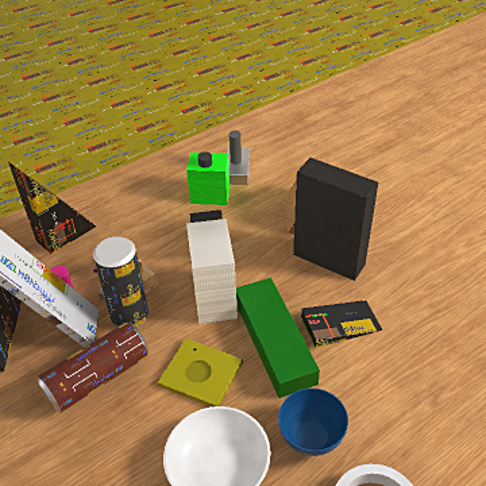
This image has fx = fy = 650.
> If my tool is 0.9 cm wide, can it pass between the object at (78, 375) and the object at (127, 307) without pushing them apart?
Yes.
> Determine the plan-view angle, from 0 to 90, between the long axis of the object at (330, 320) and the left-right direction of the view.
17 deg.
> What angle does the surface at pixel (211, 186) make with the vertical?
0 deg.
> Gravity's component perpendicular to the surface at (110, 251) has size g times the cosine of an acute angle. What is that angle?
0 deg.
